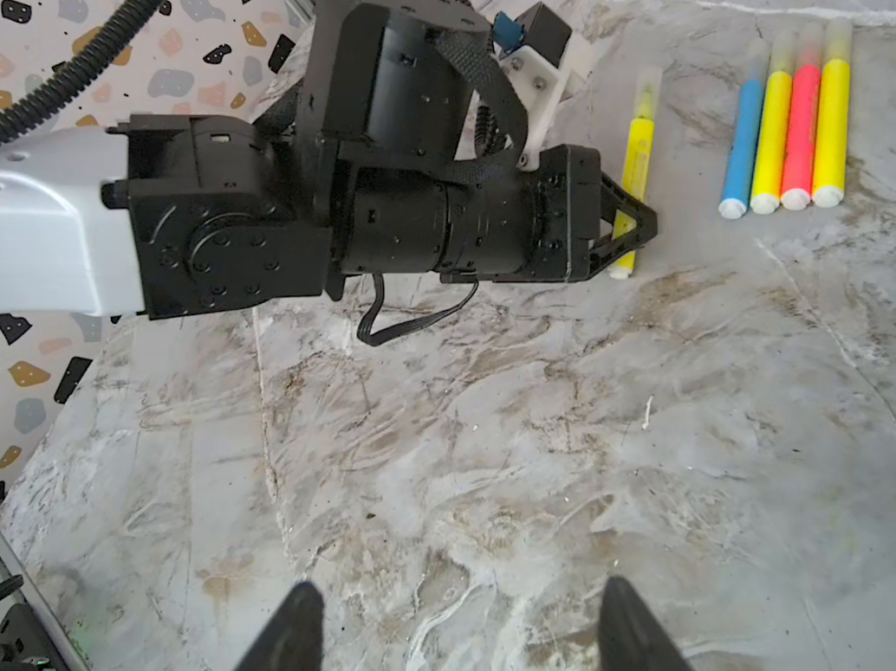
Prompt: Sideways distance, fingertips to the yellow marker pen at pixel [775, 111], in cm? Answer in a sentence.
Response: The lateral offset of the yellow marker pen at pixel [775, 111] from the gripper fingertips is 20.5 cm right.

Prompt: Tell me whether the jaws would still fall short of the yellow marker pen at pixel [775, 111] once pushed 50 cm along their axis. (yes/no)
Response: no

